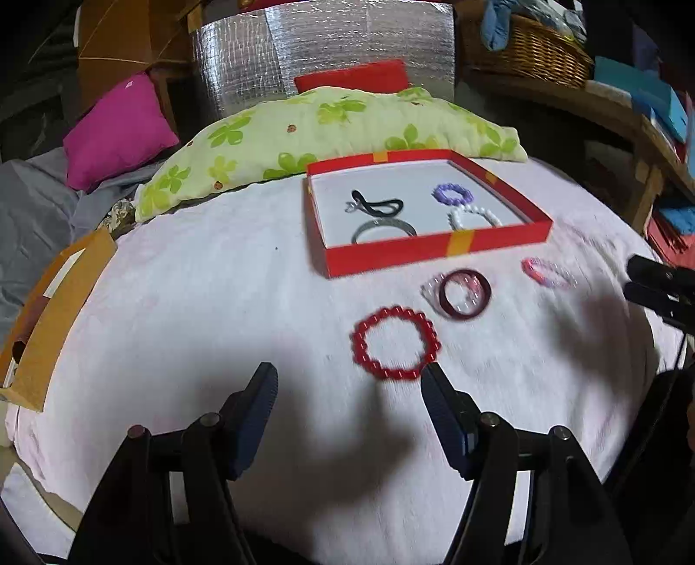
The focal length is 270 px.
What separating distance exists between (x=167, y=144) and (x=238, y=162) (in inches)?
15.55

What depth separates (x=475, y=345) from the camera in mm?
177

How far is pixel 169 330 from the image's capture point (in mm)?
213

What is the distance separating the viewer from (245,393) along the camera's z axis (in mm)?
93

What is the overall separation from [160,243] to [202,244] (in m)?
0.11

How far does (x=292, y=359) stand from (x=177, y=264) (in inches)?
8.76

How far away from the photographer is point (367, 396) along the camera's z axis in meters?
0.16

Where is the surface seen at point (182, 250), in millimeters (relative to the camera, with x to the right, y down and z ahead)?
(-224, -65, 310)

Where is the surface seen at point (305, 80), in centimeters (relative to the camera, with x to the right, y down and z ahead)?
(-15.5, -80.3, 73.1)

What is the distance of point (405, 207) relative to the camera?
1.010 feet

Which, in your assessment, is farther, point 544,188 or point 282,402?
point 544,188

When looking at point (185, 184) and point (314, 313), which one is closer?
point (314, 313)

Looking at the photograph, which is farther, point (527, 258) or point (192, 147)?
point (192, 147)

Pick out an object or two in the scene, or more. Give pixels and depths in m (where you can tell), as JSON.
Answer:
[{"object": "red box", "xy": [435, 248], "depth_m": 0.231}, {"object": "red bead bracelet", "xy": [395, 343]}, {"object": "dark red bangle", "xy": [465, 294]}, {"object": "purple bead bracelet", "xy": [454, 194]}, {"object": "grey bangle", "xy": [382, 230]}, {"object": "green leaf-print pillow", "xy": [330, 126], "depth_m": 0.419}]

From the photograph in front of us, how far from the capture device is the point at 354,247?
0.711 ft

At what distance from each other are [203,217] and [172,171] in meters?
0.20

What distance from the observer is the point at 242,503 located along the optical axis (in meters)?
0.12

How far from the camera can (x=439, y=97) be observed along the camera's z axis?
79.8cm
